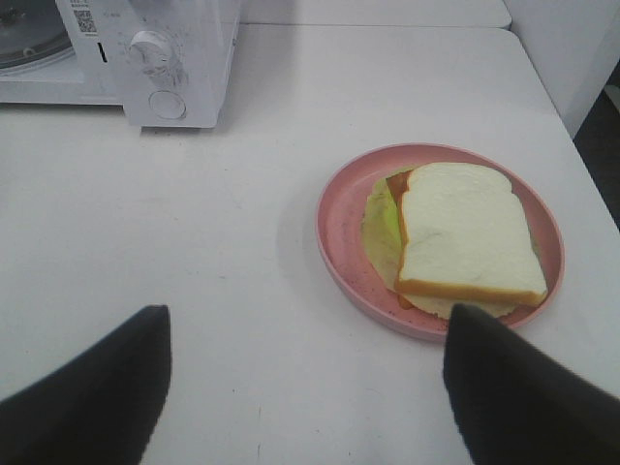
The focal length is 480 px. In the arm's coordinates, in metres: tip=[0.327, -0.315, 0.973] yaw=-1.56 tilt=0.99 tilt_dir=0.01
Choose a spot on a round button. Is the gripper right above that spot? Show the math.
Round button: at (167, 104)
Going straight down, the gripper lands: below the image
Offset right in the image: about -0.136 m
Offset up in the image: about 0.338 m
Image right, in the arm's axes = (cos(yaw), sin(yaw)) = (cos(-1.56), sin(-1.56)) = (0.011, -1.000)
Image up, in the arm's axes = (-sin(yaw), cos(yaw)) = (1.000, 0.011)
Move = offset right * image right + offset up * image up = -0.136 * (0.011, -1.000) + 0.338 * (1.000, 0.011) = (0.337, 0.140) m
New position = tip + move = (0.327, -0.315) + (0.337, 0.140) = (0.664, -0.175) m
Distance to move = sqrt(0.337^2 + 0.140^2) = 0.365 m
Lined up (within 0.02 m)? 0.365 >= 0.02, so no
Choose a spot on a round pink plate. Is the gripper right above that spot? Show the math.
Round pink plate: at (347, 189)
Going straight down, the gripper lands: below the image
Offset right in the image: about 0.045 m
Offset up in the image: about 0.247 m
Image right, in the arm's axes = (cos(yaw), sin(yaw)) = (cos(-1.56), sin(-1.56)) = (0.011, -1.000)
Image up, in the arm's axes = (-sin(yaw), cos(yaw)) = (1.000, 0.011)
Move = offset right * image right + offset up * image up = 0.045 * (0.011, -1.000) + 0.247 * (1.000, 0.011) = (0.247, -0.042) m
New position = tip + move = (0.327, -0.315) + (0.247, -0.042) = (0.574, -0.357) m
Distance to move = sqrt(0.247^2 + (-0.042)^2) = 0.251 m
Lined up (within 0.02 m)? 0.251 >= 0.02, so no
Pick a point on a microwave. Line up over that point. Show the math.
Microwave: at (151, 57)
Going straight down, the gripper lands: below the image
Offset right in the image: about -0.134 m
Offset up in the image: about 0.325 m
Image right, in the arm's axes = (cos(yaw), sin(yaw)) = (cos(-1.56), sin(-1.56)) = (0.011, -1.000)
Image up, in the arm's axes = (-sin(yaw), cos(yaw)) = (1.000, 0.011)
Move = offset right * image right + offset up * image up = -0.134 * (0.011, -1.000) + 0.325 * (1.000, 0.011) = (0.324, 0.138) m
New position = tip + move = (0.327, -0.315) + (0.324, 0.138) = (0.651, -0.177) m
Distance to move = sqrt(0.324^2 + 0.138^2) = 0.352 m
Already lined up (within 0.02 m)? 0.352 >= 0.02, so no
